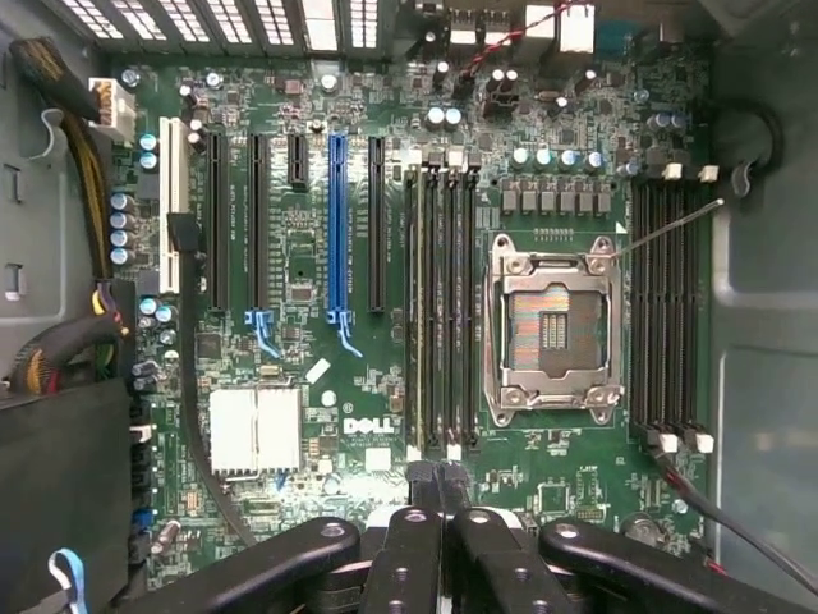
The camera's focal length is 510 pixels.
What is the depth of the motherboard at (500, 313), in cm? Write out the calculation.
Real size: about 30.3 cm
Endpoints: (136, 322), (706, 308)
Size in pixels = sqrt((706 - 136)^2 + (322 - 308)^2) = 570 px
Depth = focal length * real size / size in pixels = 510 * 30.3 / 570 = 27.1 cm
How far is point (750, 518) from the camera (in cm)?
25.5
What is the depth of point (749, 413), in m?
0.255
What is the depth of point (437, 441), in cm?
26.4
